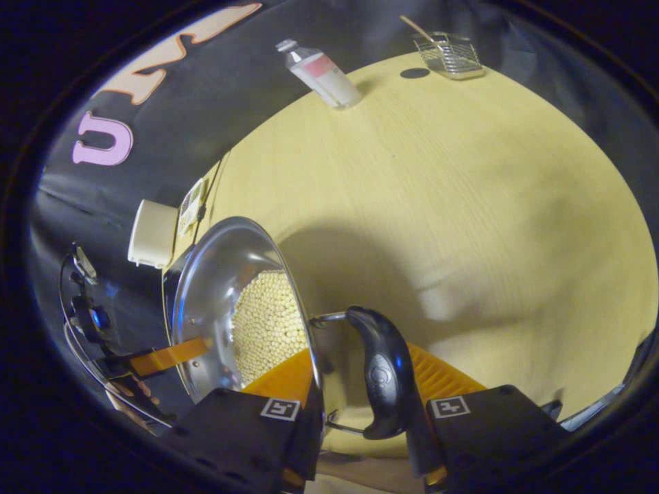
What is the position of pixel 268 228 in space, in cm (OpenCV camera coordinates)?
(-9.7, -3.3, 34.0)

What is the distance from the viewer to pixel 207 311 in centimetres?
25.3

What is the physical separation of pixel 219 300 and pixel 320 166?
0.254m

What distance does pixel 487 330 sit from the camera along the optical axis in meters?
0.147

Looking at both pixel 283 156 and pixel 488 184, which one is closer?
pixel 488 184

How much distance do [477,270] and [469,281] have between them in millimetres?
14

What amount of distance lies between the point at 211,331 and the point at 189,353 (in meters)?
0.053

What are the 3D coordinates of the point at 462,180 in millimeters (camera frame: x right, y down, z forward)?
(135, -81, 189)

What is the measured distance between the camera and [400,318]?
0.197 metres

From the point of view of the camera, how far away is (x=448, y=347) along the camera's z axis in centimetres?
16.3

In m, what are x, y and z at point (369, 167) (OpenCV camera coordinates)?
(0.048, -0.113, 0.257)

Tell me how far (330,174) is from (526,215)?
248 mm

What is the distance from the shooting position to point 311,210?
0.294 m

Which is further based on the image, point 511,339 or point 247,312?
point 247,312

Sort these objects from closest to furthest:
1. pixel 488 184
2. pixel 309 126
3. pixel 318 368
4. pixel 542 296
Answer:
pixel 318 368 < pixel 542 296 < pixel 488 184 < pixel 309 126

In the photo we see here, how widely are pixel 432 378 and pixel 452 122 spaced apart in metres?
0.302

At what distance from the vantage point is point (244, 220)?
169mm

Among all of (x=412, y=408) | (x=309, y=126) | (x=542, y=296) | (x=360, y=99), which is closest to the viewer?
(x=412, y=408)

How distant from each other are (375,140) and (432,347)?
29.2cm

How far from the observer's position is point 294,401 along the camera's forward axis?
0.067 meters

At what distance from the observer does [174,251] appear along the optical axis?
2.013 ft

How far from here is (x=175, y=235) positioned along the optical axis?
638 mm

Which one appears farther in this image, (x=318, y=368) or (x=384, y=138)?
(x=384, y=138)
